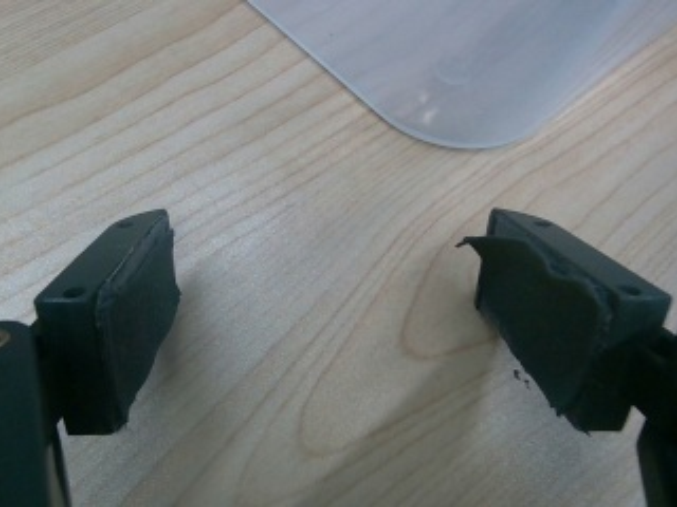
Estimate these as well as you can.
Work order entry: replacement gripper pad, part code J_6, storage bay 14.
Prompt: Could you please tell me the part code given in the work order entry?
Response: The part code is J_6.

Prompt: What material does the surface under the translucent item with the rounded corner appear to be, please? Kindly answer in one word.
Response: Wood

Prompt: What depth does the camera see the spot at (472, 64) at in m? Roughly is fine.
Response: The camera is 0.14 metres from the spot at (472, 64).

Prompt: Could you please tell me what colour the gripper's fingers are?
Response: The gripper's fingers are black.

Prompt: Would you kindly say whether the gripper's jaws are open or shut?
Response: They are open.

